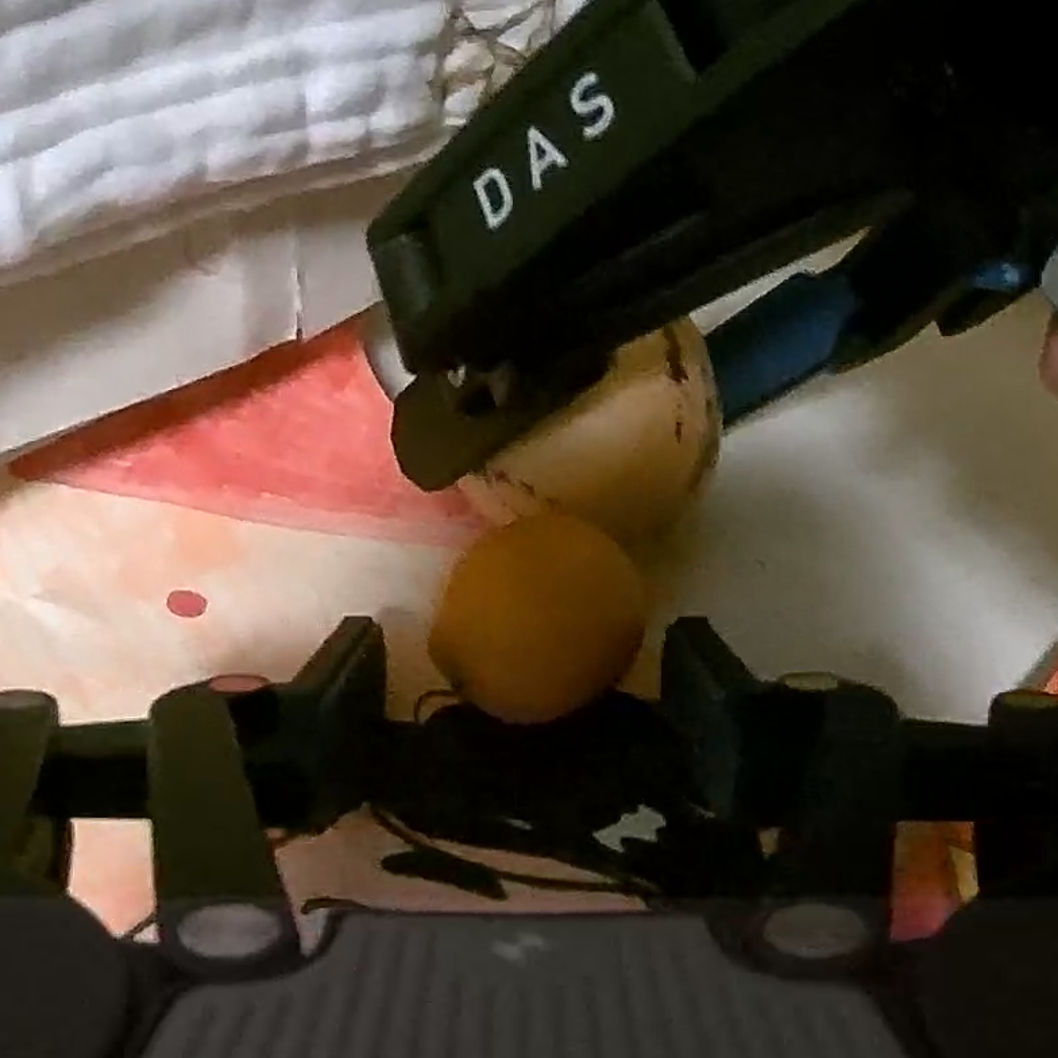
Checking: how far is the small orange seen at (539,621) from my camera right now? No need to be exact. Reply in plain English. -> The photo places the small orange seen at (539,621) at a depth of 150 millimeters.
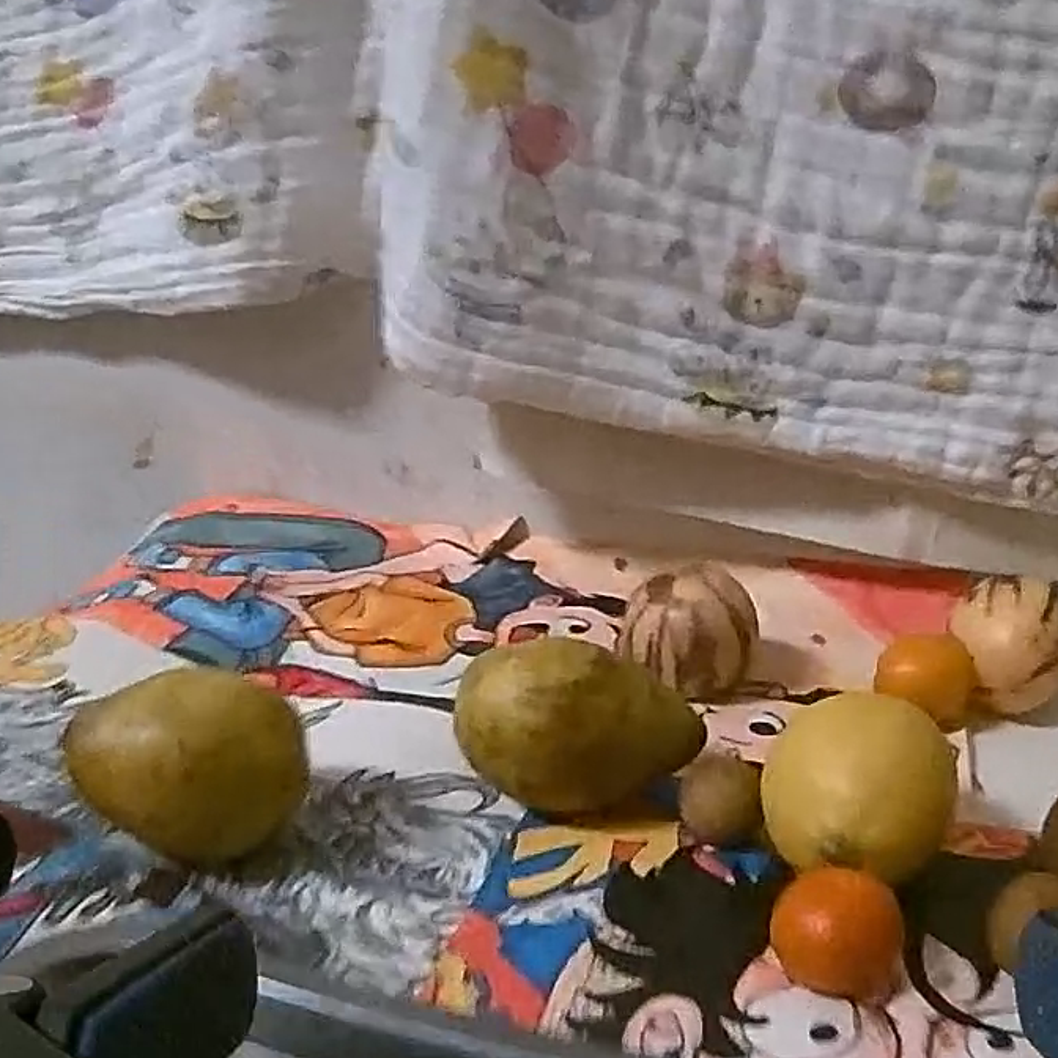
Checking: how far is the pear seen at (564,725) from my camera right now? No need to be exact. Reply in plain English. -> The photo places the pear seen at (564,725) at a depth of 333 millimeters.
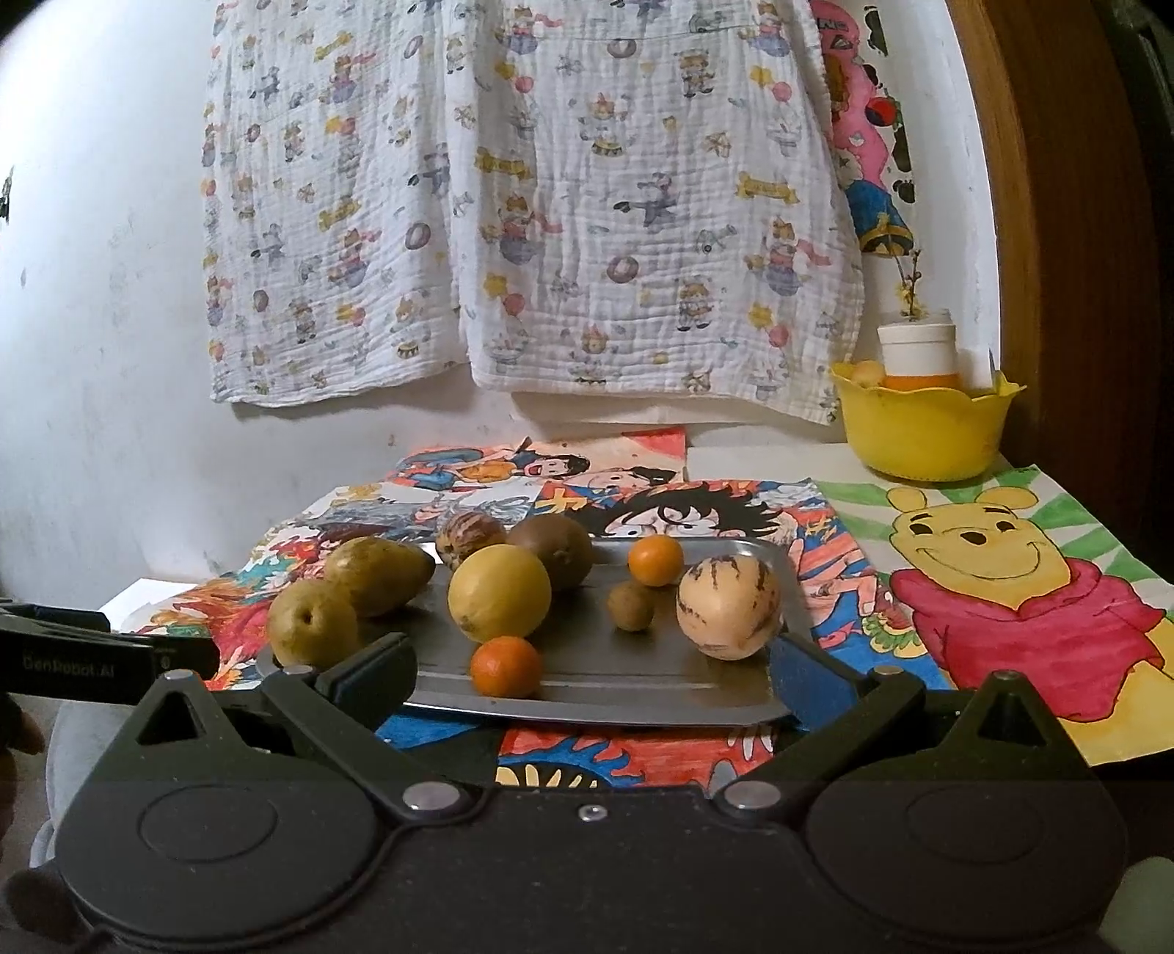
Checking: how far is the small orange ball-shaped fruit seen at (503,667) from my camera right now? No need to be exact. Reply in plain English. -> The photo places the small orange ball-shaped fruit seen at (503,667) at a depth of 241 millimeters.
